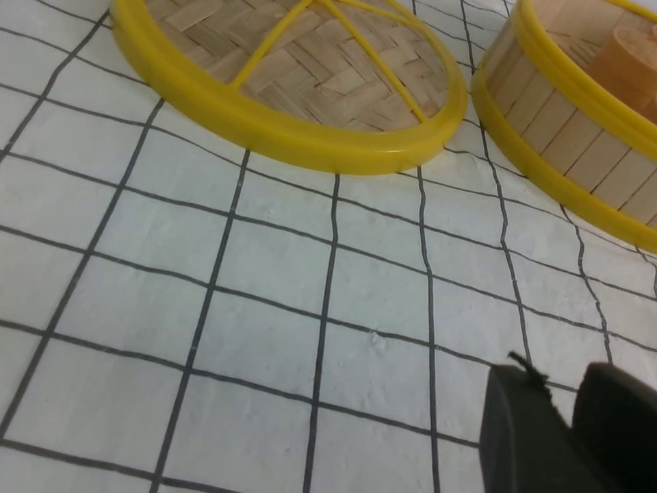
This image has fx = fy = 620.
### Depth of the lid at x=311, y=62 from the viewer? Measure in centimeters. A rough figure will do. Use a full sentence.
Relative to the camera, the lid at x=311, y=62 sits at a depth of 33 cm.

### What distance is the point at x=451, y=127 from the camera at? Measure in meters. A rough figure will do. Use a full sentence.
The range from the camera to the point at x=451, y=127 is 0.36 m.

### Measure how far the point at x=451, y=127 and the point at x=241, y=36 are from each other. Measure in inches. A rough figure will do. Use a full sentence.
The distance from the point at x=451, y=127 to the point at x=241, y=36 is 5 in.

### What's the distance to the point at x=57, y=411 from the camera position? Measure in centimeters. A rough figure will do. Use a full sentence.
Along the camera's viewing axis, the point at x=57, y=411 is 19 cm out.

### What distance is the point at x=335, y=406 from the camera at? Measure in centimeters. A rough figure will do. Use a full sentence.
In this image, the depth of the point at x=335, y=406 is roughly 22 cm.

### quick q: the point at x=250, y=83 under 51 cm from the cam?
yes

